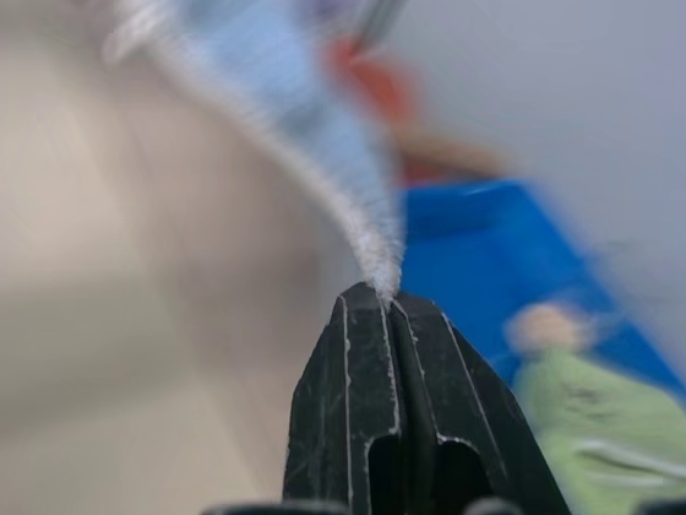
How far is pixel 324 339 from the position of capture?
0.076 m

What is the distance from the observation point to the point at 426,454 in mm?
60

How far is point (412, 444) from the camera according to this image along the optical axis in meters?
0.062

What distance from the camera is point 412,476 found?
0.062m

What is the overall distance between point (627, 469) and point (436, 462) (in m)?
0.336

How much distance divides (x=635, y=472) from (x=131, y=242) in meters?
0.373

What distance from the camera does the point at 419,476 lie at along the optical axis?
6.1cm

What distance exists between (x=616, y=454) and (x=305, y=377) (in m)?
0.334

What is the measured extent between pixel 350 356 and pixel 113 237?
1.001 ft

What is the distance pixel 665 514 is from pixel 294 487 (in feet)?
0.132

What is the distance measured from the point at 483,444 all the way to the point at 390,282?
3.8 centimetres

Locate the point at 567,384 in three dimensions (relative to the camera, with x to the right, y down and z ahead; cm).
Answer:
(17.3, 9.7, 37.2)

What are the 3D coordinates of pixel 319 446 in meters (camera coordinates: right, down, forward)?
(-0.003, 0.023, 0.059)

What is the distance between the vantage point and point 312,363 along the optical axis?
7.3 cm

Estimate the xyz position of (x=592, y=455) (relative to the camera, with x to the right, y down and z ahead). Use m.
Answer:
(0.166, 0.132, 0.321)

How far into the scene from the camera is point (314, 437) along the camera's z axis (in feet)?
0.200

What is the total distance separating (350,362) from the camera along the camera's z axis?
2.65 inches

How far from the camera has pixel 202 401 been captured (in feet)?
0.956
